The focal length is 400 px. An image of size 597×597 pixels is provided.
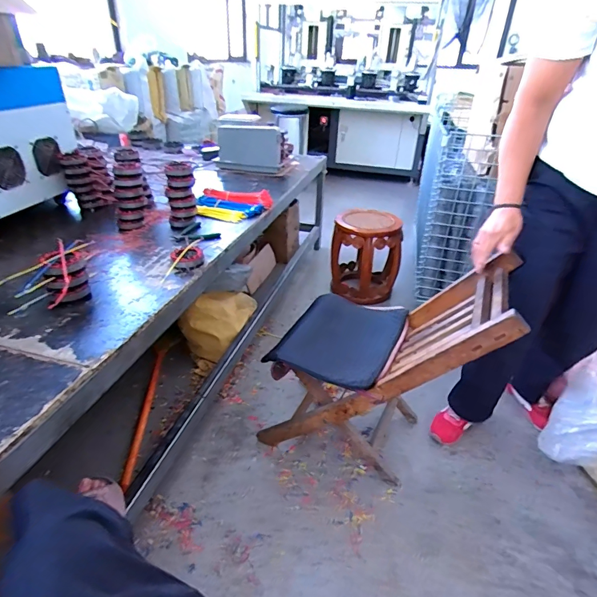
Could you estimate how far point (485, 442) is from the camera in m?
1.223

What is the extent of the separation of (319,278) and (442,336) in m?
1.501

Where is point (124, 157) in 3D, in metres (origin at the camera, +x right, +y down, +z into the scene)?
(-0.562, -0.455, 1.276)

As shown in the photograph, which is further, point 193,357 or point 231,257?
point 193,357

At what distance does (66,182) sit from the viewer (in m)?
1.324

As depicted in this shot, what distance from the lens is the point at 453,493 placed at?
1086mm

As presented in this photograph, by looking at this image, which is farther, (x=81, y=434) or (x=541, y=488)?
(x=81, y=434)

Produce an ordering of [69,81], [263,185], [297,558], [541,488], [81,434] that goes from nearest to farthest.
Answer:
[297,558] → [541,488] → [81,434] → [263,185] → [69,81]

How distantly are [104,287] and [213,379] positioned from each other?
0.453 metres

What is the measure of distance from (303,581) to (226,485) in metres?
0.317

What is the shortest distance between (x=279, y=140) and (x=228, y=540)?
1.493m

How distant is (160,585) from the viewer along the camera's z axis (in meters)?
0.451

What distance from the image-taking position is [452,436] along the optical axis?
1230 mm

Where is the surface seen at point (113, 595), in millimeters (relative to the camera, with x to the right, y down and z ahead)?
(-186, 299, 399)

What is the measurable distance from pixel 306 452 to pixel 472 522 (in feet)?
1.553

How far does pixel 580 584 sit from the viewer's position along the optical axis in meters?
0.908

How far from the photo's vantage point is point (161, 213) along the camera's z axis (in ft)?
4.272

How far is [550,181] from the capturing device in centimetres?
88.4

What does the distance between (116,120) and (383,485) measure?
2239 millimetres

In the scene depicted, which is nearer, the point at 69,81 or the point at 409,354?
the point at 409,354

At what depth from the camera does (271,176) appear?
1754 millimetres

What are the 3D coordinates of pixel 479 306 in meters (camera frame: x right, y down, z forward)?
(0.402, 0.018, 0.877)

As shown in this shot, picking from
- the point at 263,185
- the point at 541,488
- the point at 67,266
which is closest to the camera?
the point at 67,266
